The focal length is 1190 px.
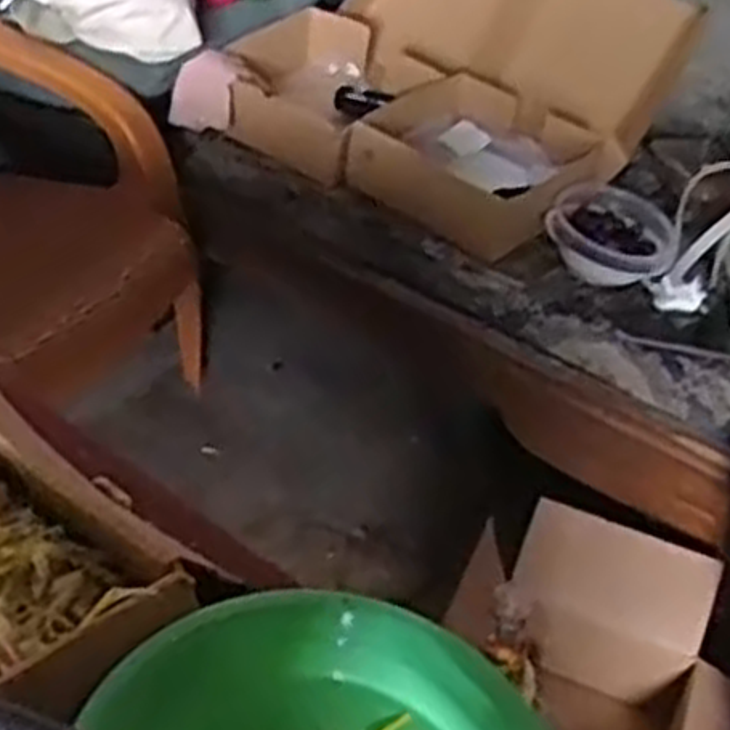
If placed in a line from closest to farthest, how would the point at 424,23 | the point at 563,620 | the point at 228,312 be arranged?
the point at 563,620
the point at 228,312
the point at 424,23

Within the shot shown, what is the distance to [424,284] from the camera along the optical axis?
1.592 metres

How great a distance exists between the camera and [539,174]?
1665 mm

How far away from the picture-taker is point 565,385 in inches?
58.68

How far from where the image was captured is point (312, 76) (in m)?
1.838

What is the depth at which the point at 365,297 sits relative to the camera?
166.1 cm

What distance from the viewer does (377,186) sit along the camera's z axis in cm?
157.4

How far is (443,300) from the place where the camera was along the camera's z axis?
5.157 feet

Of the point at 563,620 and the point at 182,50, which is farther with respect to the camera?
the point at 182,50

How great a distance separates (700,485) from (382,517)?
492mm

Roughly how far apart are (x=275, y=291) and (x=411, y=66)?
0.396 metres

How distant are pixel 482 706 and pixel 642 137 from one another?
1352 mm

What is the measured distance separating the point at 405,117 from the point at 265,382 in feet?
1.472

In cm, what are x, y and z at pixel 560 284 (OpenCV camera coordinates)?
(24.6, -10.1, 150.2)

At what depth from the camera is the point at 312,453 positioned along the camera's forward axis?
173.8 centimetres

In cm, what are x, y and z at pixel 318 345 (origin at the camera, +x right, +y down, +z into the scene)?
(-6.9, -2.9, 175.1)

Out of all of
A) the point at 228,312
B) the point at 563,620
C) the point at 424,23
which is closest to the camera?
the point at 563,620

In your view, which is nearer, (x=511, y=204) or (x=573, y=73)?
(x=511, y=204)

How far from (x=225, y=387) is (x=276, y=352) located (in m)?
0.093

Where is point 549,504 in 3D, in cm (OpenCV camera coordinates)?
(21.9, 16.6, 142.9)

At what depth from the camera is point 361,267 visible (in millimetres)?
1643

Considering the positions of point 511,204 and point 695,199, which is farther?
point 695,199

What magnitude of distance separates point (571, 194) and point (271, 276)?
0.456 m
